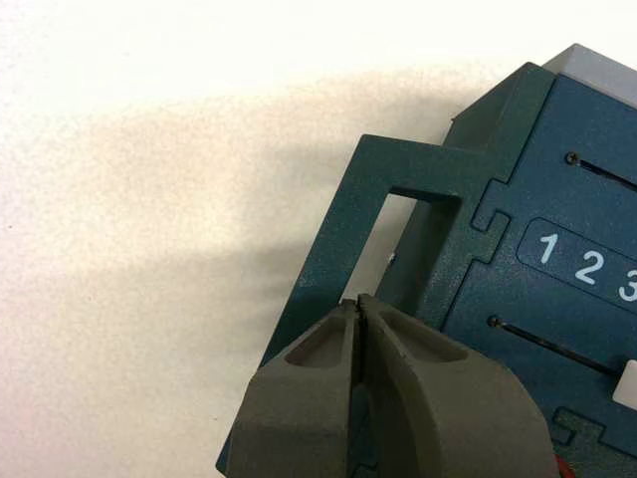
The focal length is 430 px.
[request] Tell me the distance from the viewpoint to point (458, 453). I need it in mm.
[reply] 68 mm from the camera.
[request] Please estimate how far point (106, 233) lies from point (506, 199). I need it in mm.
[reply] 190 mm or so.
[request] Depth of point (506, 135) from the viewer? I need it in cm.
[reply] Its depth is about 13.2 cm.
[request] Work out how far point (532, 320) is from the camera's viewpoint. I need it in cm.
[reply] Maybe 13.4 cm.
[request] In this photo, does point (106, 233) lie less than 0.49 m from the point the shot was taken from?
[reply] yes
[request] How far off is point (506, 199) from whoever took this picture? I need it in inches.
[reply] 5.2 in or so.
